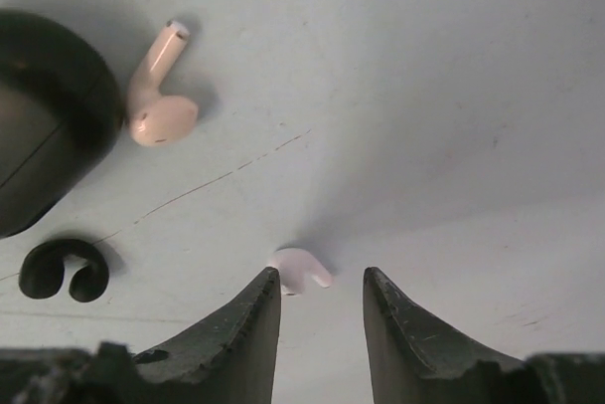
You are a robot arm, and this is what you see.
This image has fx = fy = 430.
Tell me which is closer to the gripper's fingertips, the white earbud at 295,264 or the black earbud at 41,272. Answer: the white earbud
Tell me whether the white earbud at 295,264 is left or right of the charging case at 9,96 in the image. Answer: right
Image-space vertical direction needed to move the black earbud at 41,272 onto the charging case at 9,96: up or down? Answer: up
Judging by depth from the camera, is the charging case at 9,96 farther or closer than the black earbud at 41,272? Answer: closer
